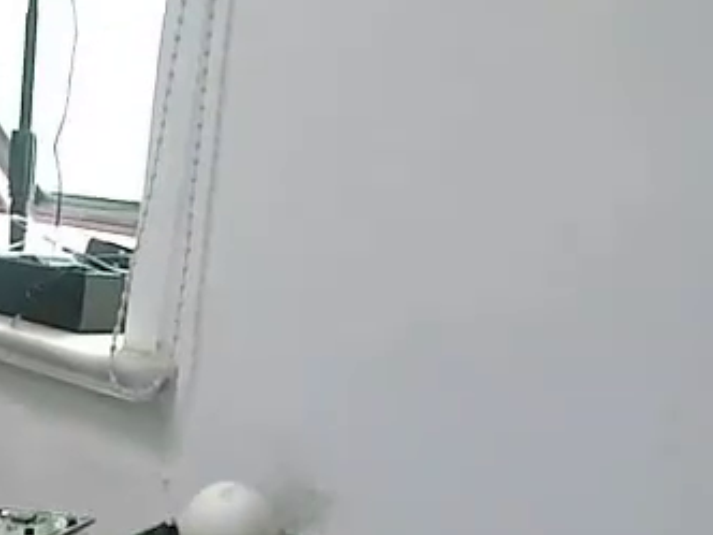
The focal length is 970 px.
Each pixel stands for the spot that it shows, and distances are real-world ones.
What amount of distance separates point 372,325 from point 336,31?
7.24 inches

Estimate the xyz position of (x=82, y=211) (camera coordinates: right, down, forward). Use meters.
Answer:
(-0.289, -0.059, 1.015)

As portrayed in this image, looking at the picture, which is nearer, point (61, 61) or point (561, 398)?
point (561, 398)

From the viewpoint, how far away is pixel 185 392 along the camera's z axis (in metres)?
0.680

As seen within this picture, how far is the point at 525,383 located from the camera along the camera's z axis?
1.749 feet

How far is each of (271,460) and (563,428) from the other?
0.205m

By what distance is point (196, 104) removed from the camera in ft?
2.206

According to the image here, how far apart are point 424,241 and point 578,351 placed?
11.3cm

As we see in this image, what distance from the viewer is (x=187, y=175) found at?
0.674 metres

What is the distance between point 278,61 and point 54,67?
0.481m

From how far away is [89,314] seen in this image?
2.525ft

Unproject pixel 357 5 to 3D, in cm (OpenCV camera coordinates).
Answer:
(0.0, -15.8, 60.8)

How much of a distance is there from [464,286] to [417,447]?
0.325 ft

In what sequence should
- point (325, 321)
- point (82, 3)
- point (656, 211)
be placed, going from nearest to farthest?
point (656, 211), point (325, 321), point (82, 3)

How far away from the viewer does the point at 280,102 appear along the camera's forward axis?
2.092 ft

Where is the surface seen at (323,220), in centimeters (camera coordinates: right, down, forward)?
(-2.1, -3.0, 61.6)

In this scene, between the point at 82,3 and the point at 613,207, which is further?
the point at 82,3

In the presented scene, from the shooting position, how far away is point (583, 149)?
52.5cm

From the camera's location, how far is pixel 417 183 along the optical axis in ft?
1.900

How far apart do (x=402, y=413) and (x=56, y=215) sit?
23.13 inches

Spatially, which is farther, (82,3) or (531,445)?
(82,3)

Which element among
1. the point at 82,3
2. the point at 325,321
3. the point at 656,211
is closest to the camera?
the point at 656,211

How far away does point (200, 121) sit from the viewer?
0.670 metres
